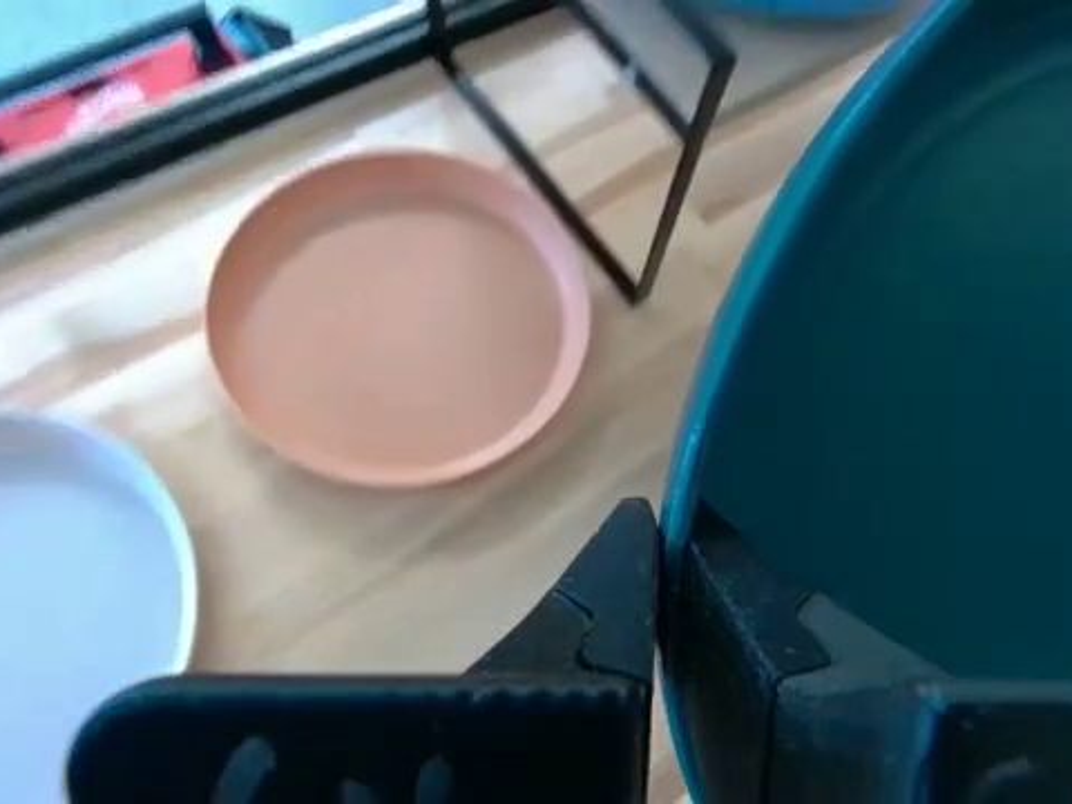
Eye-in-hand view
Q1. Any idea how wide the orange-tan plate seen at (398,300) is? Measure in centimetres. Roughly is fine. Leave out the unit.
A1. 19

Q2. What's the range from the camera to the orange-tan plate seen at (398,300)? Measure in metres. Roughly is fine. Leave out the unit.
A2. 0.38

